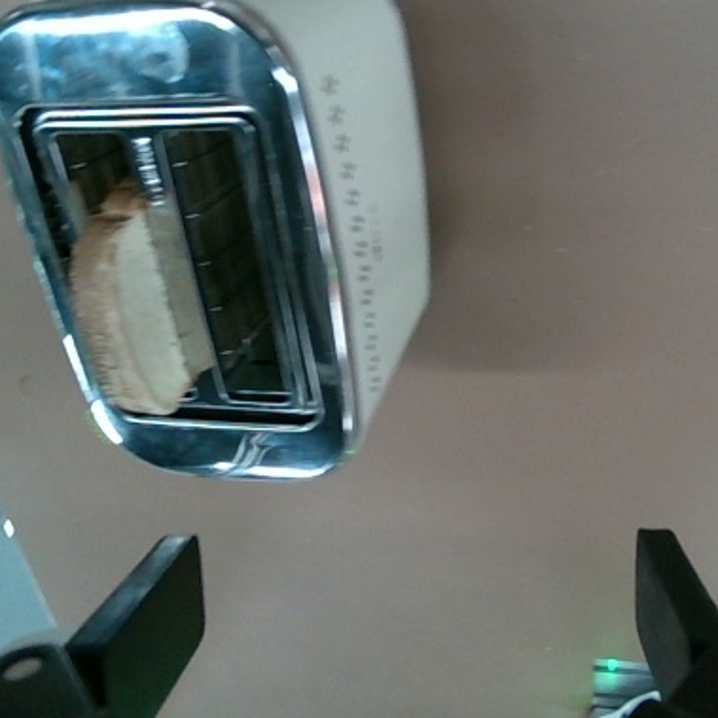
Determine if the end effector, advanced 27 centimeters along its pointing direction, would still be short of the toaster at (239, 93). (yes/no) No.
What lateral and vertical jog brings the TCP onto the line toward the toaster at (239, 93) in cm? Tell me briefly. 8.2 centimeters left and 12.2 centimeters up, roughly.
In this wrist-cam shot, is the bread slice at (133, 290) right of the fingers? (yes/no) No.
